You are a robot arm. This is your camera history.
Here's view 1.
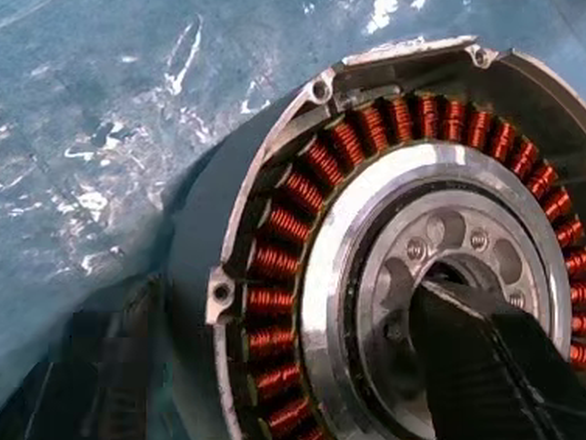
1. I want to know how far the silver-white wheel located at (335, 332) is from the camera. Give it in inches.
Approximately 3.8 in.
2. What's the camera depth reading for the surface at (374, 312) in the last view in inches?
Approximately 3.9 in.
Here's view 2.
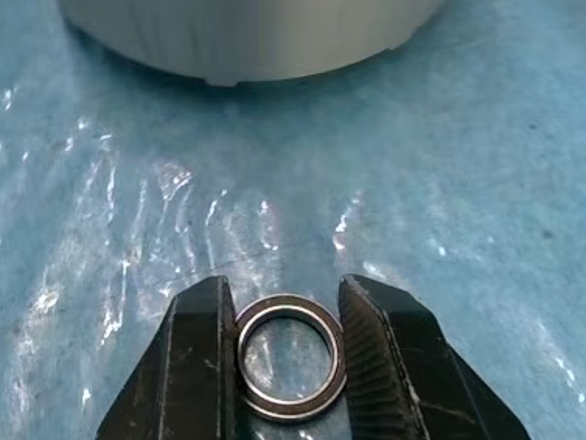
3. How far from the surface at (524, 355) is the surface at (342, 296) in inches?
Approximately 1.2 in.
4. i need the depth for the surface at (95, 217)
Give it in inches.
Approximately 4.3 in.
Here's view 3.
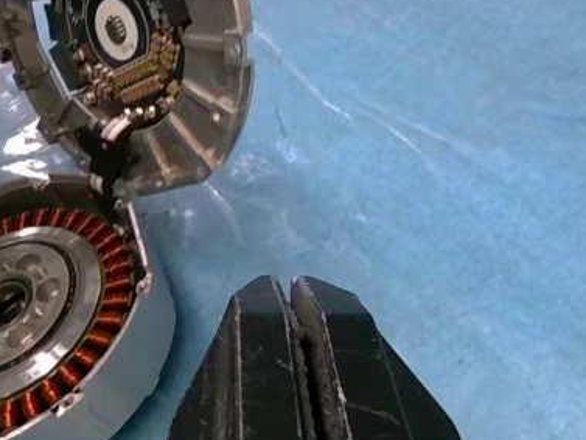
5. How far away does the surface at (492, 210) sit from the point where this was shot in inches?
Approximately 7.3 in.
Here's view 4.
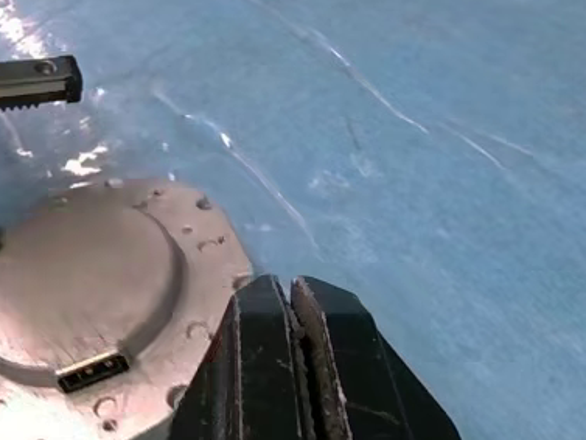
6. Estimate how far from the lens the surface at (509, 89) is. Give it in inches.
Approximately 9.2 in.
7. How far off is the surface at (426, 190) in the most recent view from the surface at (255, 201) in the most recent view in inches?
Approximately 2.4 in.
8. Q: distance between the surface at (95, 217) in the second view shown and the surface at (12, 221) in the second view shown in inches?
Approximately 0.6 in.
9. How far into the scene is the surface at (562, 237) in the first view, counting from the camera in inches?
Approximately 4.8 in.
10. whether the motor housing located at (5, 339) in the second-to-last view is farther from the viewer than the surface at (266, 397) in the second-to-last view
Yes.
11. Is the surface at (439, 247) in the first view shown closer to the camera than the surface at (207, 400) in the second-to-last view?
No.
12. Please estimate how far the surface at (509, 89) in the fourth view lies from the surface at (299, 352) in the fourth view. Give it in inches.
Approximately 7.3 in.
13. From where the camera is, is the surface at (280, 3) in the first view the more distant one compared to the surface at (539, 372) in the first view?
Yes.
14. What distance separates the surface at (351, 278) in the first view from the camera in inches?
Approximately 3.9 in.
